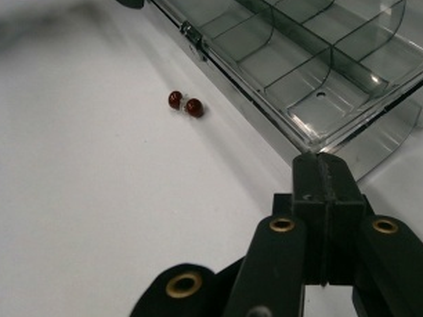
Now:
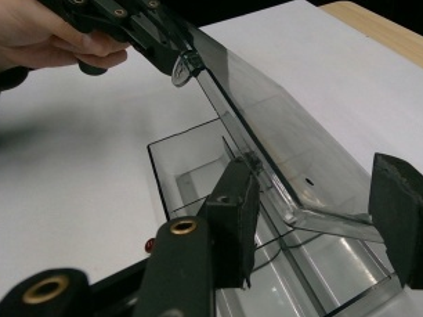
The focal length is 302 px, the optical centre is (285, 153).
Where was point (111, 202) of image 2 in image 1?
[110, 80]
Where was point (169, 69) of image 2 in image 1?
moved
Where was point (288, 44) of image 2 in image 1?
out of view
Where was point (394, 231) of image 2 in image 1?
on the gripper
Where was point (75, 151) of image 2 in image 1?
[49, 44]
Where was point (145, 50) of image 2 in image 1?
moved
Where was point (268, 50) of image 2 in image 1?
out of view
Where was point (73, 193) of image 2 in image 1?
[62, 81]
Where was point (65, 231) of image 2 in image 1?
[66, 116]
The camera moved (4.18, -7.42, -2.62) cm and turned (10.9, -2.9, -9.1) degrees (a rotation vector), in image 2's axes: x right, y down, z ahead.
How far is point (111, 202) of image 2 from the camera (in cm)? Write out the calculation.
In image 1: (110, 80)
Lens distortion: small
Without the rotation = (110, 80) rotated by (-10.9, 2.9, 9.1) degrees = (144, 116)
Parallax in y = 116 - 202 = -86 px
Pixels from centre = 116 - 153 = -37 px
Depth = (focal length × move down - pixels from centre × move ahead) / parallax = (302 × (-7.42) - (-37) × (-2.62)) / (-86) = (-2240.84 - 96.94) / (-86) = -2337.78 / (-86) = 27.2 cm
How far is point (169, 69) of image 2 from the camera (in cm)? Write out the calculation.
In image 1: it moved, so can't triangulate
Depth by eye ≈ 19.4 cm
